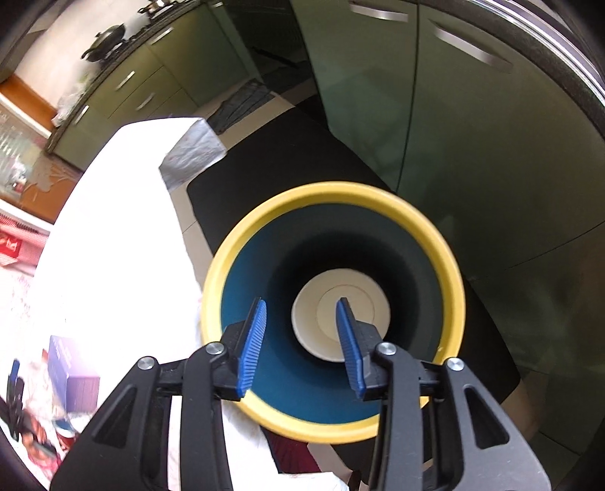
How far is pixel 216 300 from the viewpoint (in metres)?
0.21

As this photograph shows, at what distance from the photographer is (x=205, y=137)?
1.321 ft

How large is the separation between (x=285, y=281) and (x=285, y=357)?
9.7 centimetres

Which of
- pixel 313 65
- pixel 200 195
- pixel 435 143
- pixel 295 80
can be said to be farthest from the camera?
pixel 200 195

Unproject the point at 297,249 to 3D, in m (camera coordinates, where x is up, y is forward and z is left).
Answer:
(-0.002, 0.267, 0.003)

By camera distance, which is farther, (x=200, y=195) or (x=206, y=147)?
(x=200, y=195)

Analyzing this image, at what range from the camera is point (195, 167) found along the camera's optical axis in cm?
43.8

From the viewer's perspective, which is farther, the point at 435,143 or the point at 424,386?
the point at 435,143

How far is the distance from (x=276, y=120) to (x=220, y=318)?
3.905ft

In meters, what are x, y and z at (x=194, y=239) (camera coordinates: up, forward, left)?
(0.042, 1.029, 0.506)

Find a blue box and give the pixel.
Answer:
[72, 374]

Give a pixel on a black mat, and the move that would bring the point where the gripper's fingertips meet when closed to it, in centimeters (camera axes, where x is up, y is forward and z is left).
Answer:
[265, 159], offset (46.5, 92.5, 16.9)

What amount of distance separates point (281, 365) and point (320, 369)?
0.06m

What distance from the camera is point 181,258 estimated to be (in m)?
0.26

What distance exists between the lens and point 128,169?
0.23 m

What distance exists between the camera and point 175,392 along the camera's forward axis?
61 mm

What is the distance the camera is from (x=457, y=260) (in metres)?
0.64

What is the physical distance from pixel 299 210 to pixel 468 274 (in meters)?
0.69

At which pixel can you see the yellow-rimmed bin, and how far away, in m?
(333, 196), 0.203 m

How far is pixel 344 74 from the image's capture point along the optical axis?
500 mm
